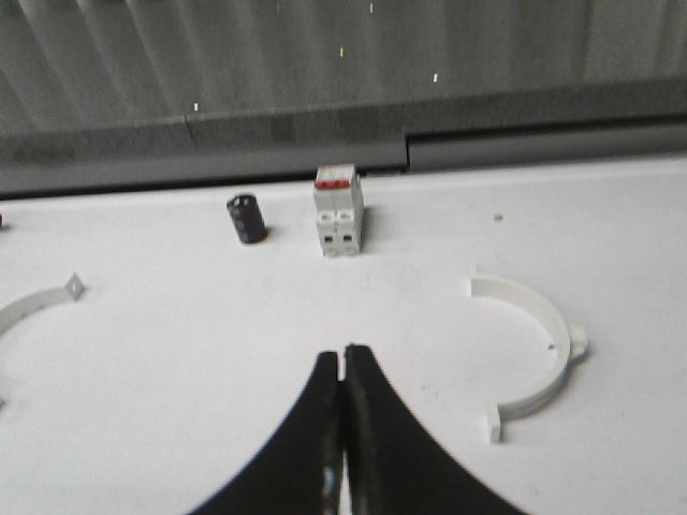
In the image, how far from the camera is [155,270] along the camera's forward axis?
0.526 meters

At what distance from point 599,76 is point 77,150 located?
552 millimetres

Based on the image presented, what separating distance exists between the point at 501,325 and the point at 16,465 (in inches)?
14.54

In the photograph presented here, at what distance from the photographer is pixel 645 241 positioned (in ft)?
1.495

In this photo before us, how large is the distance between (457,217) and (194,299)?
0.862 ft

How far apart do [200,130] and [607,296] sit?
41.9 cm

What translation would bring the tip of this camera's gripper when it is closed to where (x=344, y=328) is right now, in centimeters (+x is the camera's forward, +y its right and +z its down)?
(31.4, 0.0, 3.6)

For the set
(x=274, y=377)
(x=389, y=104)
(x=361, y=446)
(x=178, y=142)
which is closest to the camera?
(x=361, y=446)

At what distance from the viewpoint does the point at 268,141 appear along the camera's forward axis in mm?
568

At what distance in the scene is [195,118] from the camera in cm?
55.8

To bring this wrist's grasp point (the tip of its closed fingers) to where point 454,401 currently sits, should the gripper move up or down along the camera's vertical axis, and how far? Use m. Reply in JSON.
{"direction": "down", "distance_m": 0.076}

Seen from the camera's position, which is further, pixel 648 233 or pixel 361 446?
pixel 648 233

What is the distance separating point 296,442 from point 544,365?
341 millimetres

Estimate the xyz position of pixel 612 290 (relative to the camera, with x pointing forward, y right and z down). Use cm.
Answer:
(42.1, 21.5, 3.6)

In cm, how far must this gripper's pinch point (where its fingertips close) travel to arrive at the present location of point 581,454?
27.1

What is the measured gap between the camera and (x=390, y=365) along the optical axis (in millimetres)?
396

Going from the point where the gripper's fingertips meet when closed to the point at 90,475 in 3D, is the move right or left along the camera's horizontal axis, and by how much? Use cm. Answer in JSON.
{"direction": "left", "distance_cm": 17.4}

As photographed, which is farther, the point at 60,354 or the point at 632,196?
the point at 632,196

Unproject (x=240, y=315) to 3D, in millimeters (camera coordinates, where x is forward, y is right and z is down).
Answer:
(460, -86, 62)

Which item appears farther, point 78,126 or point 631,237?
point 78,126

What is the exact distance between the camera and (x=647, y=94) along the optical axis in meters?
0.494

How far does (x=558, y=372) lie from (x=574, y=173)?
271 millimetres

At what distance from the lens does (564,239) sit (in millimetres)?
473

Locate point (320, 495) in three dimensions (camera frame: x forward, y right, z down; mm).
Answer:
(64, -2, 30)

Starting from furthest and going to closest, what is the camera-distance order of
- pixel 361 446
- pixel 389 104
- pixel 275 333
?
1. pixel 389 104
2. pixel 275 333
3. pixel 361 446

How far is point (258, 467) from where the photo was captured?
0.071 meters

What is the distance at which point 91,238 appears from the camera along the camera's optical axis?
0.588m
